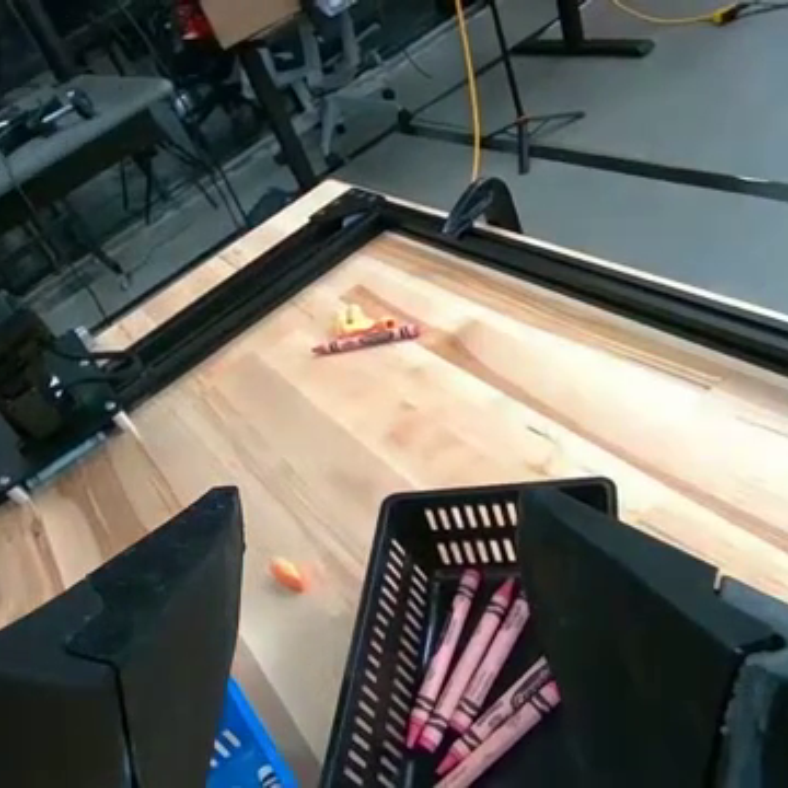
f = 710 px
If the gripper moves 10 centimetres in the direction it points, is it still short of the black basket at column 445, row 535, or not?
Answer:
Yes
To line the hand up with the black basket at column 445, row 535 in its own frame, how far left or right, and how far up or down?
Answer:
Shift 5.2 centimetres right and 14.1 centimetres down.
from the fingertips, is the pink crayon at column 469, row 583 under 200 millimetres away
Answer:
No
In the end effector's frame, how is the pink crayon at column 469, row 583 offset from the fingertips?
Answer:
The gripper should go 6.4 centimetres right, 16.5 centimetres down and 21.2 centimetres forward.
